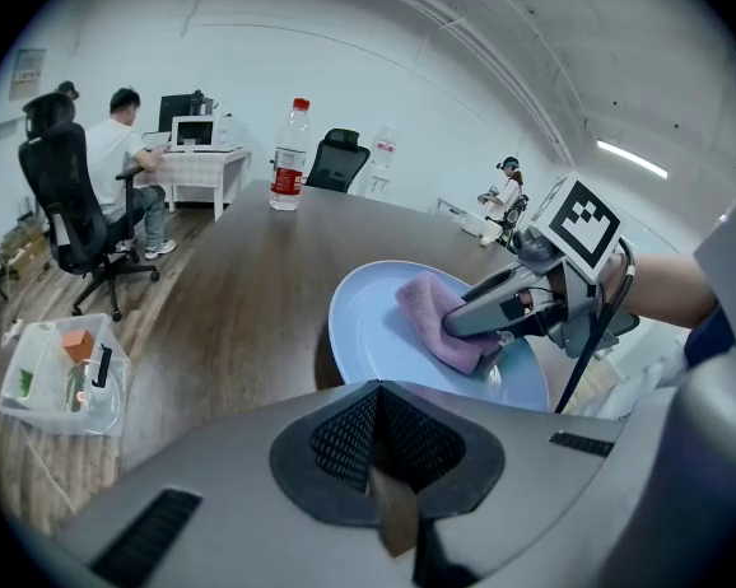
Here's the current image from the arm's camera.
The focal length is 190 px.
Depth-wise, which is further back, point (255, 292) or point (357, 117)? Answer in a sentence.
Point (357, 117) is farther.
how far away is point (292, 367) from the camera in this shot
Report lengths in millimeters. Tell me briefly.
144 millimetres, roughly.
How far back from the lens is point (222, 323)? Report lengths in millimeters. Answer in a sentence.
I'd estimate 150 millimetres.
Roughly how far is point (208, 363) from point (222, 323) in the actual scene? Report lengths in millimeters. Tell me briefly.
40 millimetres
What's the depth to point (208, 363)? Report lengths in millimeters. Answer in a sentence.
Point (208, 363) sits about 120 millimetres away.
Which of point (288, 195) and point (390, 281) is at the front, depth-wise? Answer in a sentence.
Point (390, 281) is in front.
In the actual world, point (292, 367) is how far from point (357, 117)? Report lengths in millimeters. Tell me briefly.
Around 2850 millimetres, point to point.
